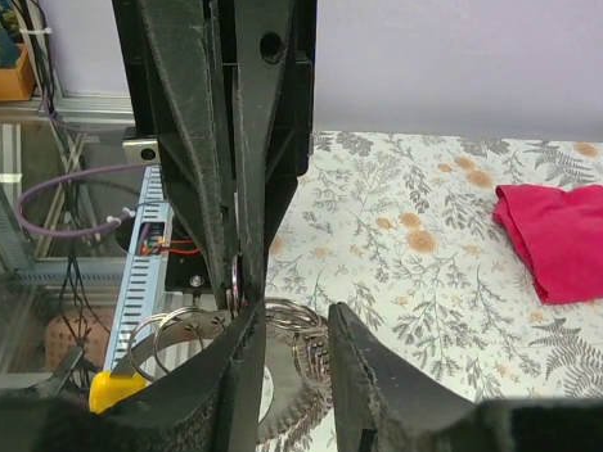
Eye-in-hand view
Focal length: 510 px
From the viewpoint of this photo, the spot at (153, 238) is 61 cm away.
The Euclidean distance from the spot at (252, 76) to the spot at (198, 159) measures 3 cm.
In camera coordinates, the spot at (413, 121) has a depth of 90 cm.
